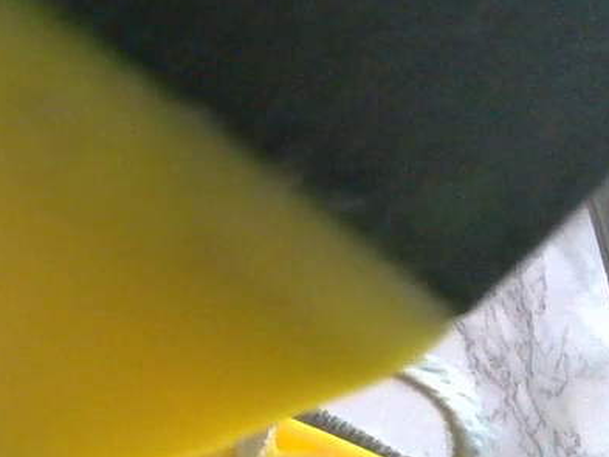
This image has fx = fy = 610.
How far does the camera sit from the point at [502, 347]? 266 mm
Need depth of the point at [530, 383] from the camera. 261 mm
Who's closer to the camera, the point at [577, 262] or the point at [479, 363]? the point at [479, 363]
For the log: distance between the point at [571, 307] and the point at [502, 347]? 56 mm
Estimate the camera's range to the point at [578, 245]. 334 mm
Check whether the distance from the camera to the point at [571, 307] is below 200 mm. no
